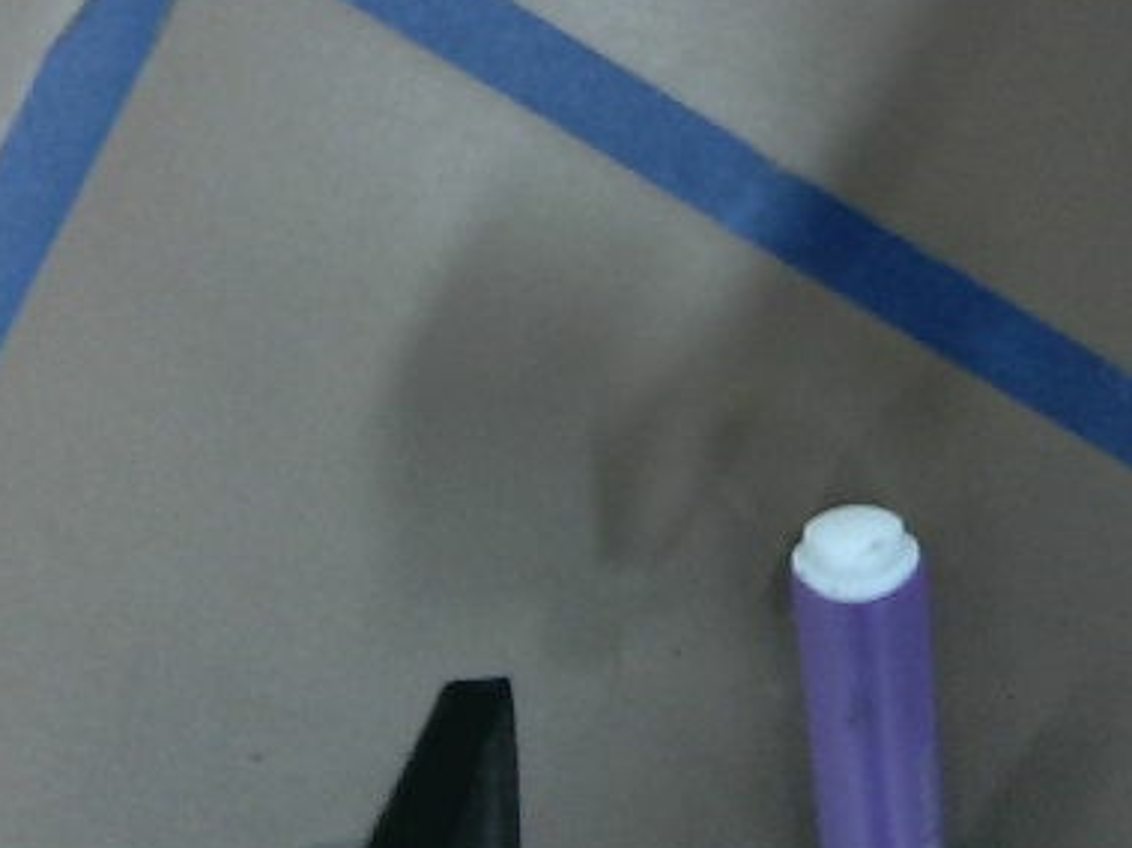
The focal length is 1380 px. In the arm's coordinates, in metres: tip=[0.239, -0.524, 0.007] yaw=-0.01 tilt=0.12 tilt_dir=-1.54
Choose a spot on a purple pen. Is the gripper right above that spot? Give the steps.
Purple pen: pixel (861, 610)
Where the gripper would land: (864, 695)
Gap right in the image ≈ 0.000 m
Gap up in the image ≈ 0.012 m
Image right, in the arm's axes = (cos(yaw), sin(yaw)) = (cos(-0.01), sin(-0.01)) = (1.000, -0.010)
Image up, in the arm's axes = (-sin(yaw), cos(yaw)) = (0.010, 1.000)
Move = gap right × image right + gap up × image up = 0.000 × (1.000, -0.010) + 0.012 × (0.010, 1.000) = (0.000, 0.012) m
Goal = tip + move = (0.239, -0.524) + (0.000, 0.012) = (0.239, -0.512) m
Distance to move = √(0.000² + 0.012²) = 0.012 m
Lined up (within 0.02 m)? 0.012 < 0.02, so yes
